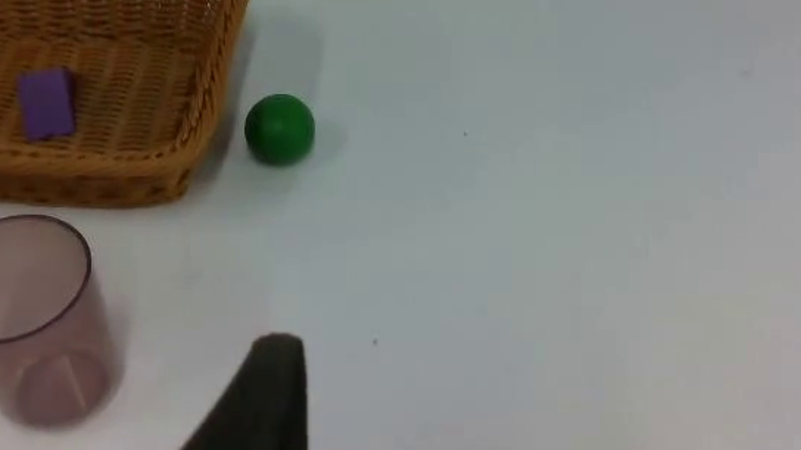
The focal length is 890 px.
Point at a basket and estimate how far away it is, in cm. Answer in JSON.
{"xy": [145, 27], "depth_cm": 63.8}
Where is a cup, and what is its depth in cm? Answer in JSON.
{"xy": [16, 302], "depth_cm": 44.8}
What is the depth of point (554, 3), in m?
0.697
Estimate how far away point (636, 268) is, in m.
0.518
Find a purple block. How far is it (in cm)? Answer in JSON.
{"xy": [46, 91], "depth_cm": 56.3}
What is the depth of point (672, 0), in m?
0.701
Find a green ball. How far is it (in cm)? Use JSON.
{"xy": [279, 122], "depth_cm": 55.3}
